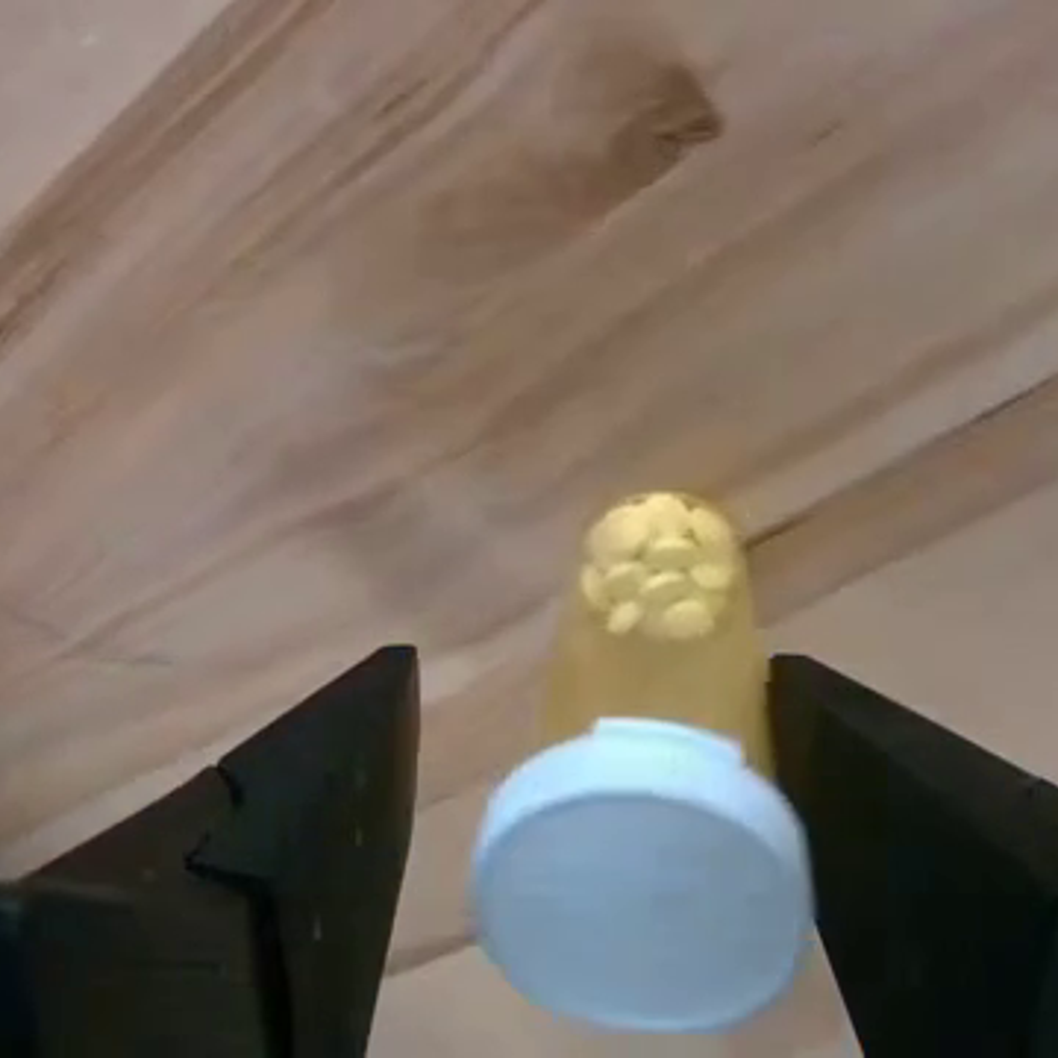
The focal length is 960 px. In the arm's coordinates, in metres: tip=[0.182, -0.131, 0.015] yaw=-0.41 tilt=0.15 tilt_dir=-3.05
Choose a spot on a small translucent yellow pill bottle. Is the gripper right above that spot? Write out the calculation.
Small translucent yellow pill bottle: pixel (650, 662)
Going straight down, the gripper lands at: (606, 703)
Error right in the picture: about 0.005 m
Error up in the picture: about 0.014 m
Picture right, in the arm's axes = (cos(yaw), sin(yaw)) = (cos(-0.41), sin(-0.41)) = (0.917, -0.399)
Picture up, in the arm's axes = (-sin(yaw), cos(yaw)) = (0.399, 0.917)
Move = error right * picture right + error up * picture up = 0.005 * (0.917, -0.399) + 0.014 * (0.399, 0.917) = (0.010, 0.011) m
Target = tip + move = (0.182, -0.131) + (0.010, 0.011) = (0.192, -0.120) m
Length of the move = sqrt(0.010^2 + 0.011^2) = 0.015 m
Lined up (within 0.02 m)? 0.015 < 0.02, so yes
